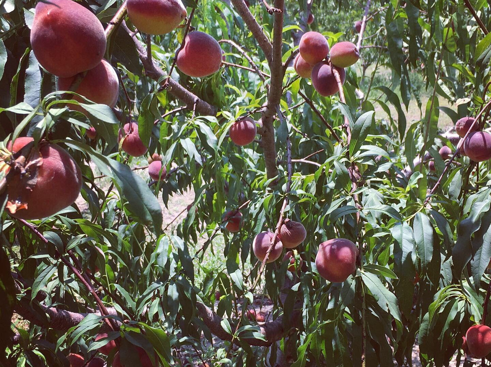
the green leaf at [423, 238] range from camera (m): 0.93
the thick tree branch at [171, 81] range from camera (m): 1.21
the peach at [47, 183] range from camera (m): 0.61
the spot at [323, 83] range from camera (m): 1.06
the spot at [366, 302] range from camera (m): 0.98
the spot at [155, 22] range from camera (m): 0.79
